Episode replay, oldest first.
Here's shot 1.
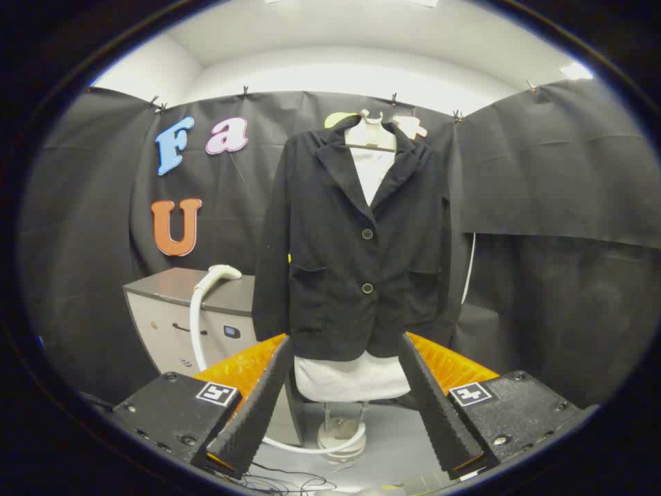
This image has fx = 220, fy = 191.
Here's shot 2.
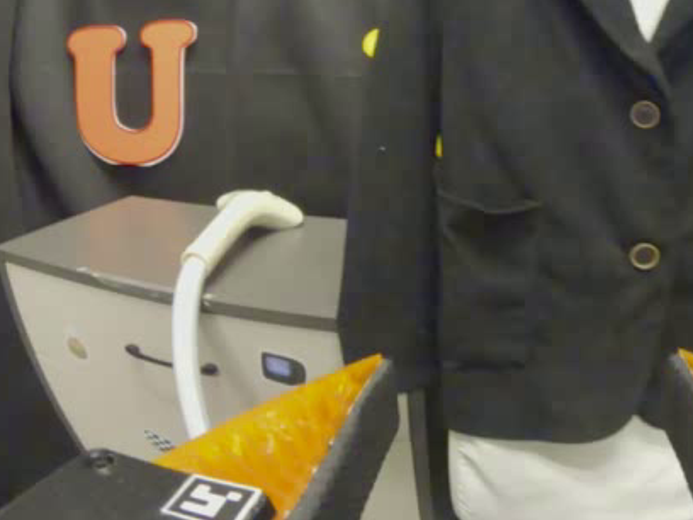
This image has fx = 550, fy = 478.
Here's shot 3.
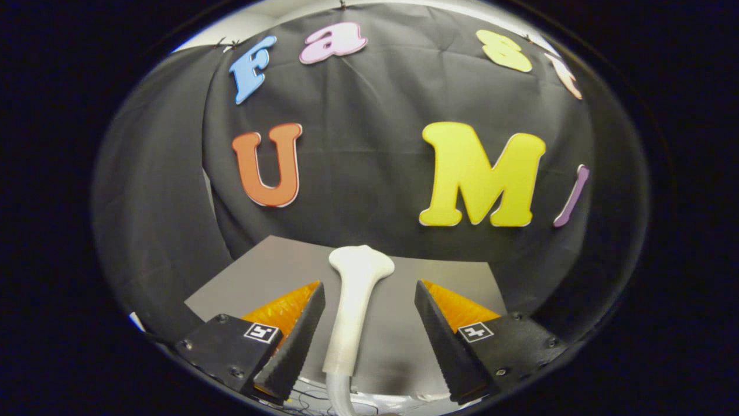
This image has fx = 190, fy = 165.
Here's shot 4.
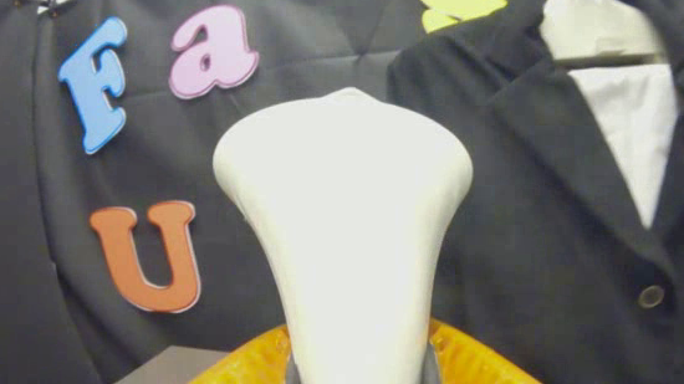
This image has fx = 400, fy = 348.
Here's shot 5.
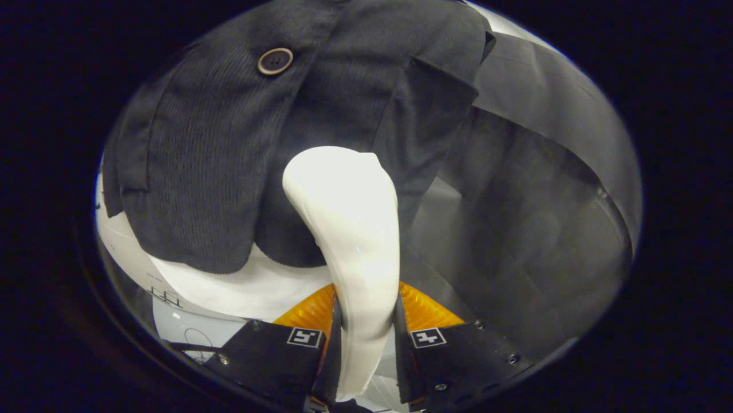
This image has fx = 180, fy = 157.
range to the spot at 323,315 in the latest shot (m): 0.09
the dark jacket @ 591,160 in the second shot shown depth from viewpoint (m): 0.38
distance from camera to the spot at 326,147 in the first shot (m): 0.46
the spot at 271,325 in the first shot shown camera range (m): 0.46
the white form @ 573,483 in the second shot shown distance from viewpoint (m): 0.45
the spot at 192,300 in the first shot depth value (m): 0.43
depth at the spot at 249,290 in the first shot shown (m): 0.61
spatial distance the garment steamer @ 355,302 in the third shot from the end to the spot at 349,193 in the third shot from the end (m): 0.35
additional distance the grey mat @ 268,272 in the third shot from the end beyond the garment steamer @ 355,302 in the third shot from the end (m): 0.09
